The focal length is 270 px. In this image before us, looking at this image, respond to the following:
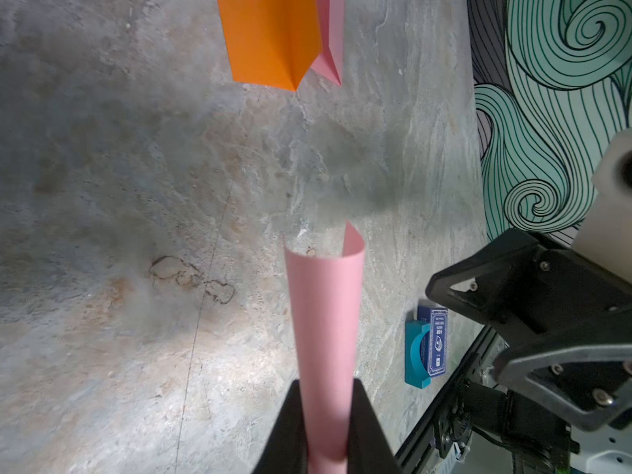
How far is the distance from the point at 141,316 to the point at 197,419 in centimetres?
7.8

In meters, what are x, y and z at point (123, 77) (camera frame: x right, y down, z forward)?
(-0.112, -0.087, 0.161)

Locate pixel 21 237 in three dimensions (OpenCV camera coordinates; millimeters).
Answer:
(-141, 0, 133)

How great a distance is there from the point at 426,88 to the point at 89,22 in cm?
41.6

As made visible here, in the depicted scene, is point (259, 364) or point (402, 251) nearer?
point (259, 364)

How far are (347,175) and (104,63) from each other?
0.203 meters

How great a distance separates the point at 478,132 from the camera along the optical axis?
62.9cm

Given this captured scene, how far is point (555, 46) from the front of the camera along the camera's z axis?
0.506 metres

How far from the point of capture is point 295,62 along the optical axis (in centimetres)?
23.0

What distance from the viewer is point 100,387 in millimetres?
151

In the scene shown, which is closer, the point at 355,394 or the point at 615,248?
the point at 355,394

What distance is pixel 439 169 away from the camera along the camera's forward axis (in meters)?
0.442

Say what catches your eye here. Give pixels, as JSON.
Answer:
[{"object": "paper", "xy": [324, 328]}]

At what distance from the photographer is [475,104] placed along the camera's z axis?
24.40 inches

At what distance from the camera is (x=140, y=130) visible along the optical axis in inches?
6.52

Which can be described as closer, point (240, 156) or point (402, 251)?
point (240, 156)

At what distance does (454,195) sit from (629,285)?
36.2 centimetres

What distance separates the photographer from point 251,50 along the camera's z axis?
0.214 metres
